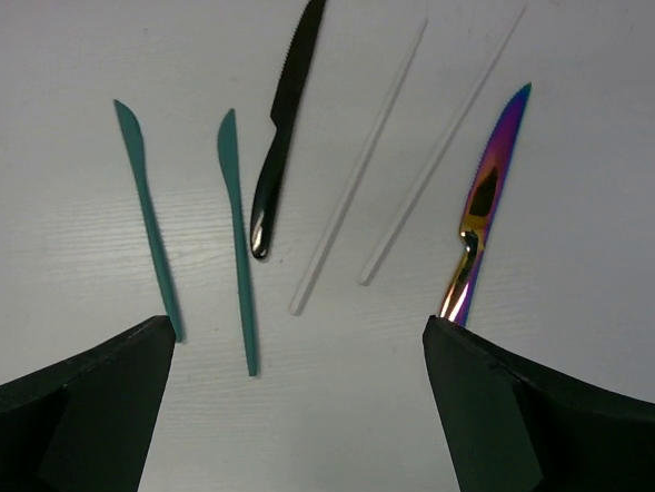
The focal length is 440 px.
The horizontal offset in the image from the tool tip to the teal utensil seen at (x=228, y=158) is 2 inches left.
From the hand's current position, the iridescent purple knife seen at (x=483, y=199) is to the right.
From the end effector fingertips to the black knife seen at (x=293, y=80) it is 9 inches.
